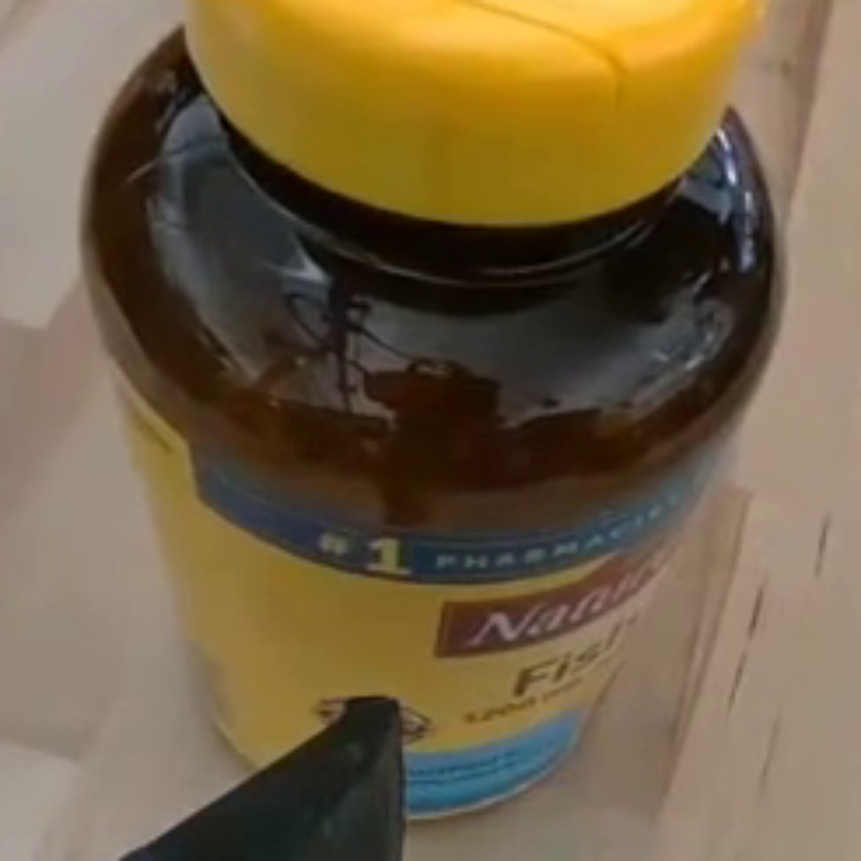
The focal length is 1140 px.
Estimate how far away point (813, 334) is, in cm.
25.8
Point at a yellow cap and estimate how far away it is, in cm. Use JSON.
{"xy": [474, 64], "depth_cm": 7.9}
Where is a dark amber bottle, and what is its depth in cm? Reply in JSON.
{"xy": [442, 351], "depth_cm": 10.0}
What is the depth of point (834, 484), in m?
0.237
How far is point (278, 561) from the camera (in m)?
0.116
